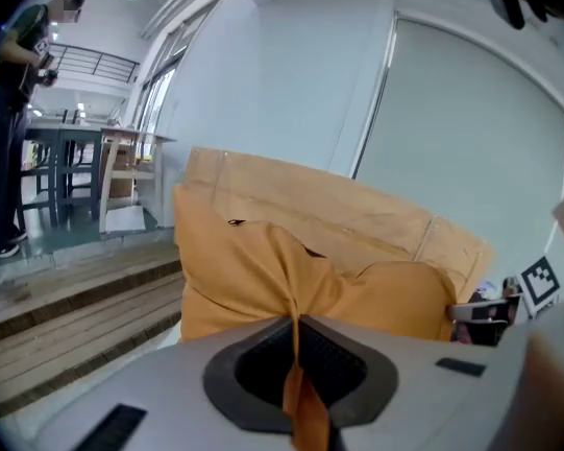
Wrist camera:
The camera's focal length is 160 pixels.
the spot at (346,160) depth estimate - 28 in
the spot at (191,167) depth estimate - 45 in
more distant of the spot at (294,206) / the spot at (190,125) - the spot at (190,125)
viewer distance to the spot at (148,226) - 47 in
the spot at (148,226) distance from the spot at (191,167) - 26 in
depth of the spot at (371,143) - 32 in
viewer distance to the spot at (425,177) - 27 in
